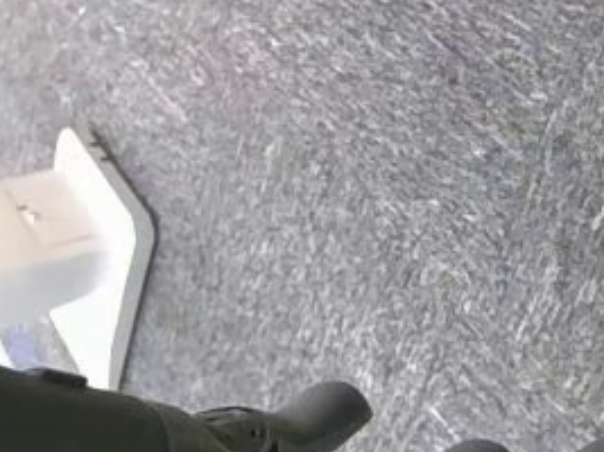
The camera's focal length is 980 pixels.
[request] Which is farther out, the spot at pixel (23,68) or the spot at pixel (182,288)?
[reply] Farther: the spot at pixel (23,68)
[request] How far off is the spot at pixel (476,412) from whoever took this picture?
[reply] 81.5 centimeters or so.
[request] From where the camera stands, is the spot at pixel (415,346) or the spot at pixel (510,35) closer?
[reply] That would be the spot at pixel (510,35).
[request] Quick one: depth of the spot at pixel (564,344)?
[reply] I'd estimate 72.9 centimeters.
